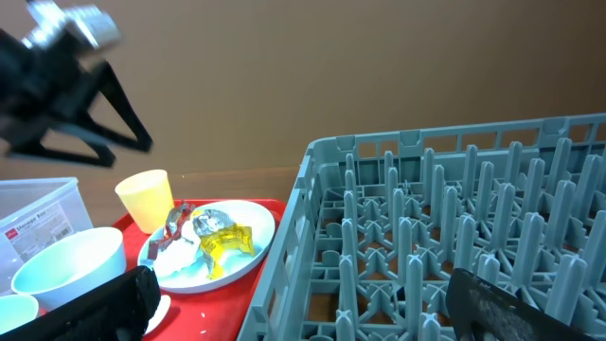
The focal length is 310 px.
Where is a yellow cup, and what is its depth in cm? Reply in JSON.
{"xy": [144, 193], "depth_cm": 44.3}
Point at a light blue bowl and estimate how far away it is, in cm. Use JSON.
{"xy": [20, 309], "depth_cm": 31.0}
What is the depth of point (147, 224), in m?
0.466
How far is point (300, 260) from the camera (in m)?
0.301
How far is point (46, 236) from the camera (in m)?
0.442
